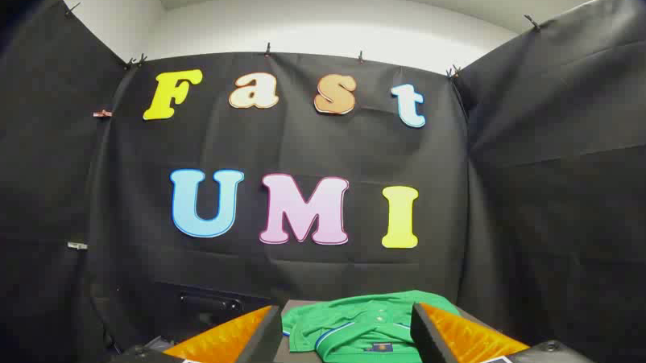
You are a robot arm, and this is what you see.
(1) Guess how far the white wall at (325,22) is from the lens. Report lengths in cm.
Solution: It's roughly 137.7 cm from the lens.
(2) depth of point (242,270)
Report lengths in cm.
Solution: I'd say 93.0 cm.
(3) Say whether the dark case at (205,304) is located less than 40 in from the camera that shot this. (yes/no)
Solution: Yes.
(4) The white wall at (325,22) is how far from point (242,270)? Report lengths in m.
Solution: That's roughly 1.626 m.
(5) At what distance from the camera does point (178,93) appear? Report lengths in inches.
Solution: 43.2 in.
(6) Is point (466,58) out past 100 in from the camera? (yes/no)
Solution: No.
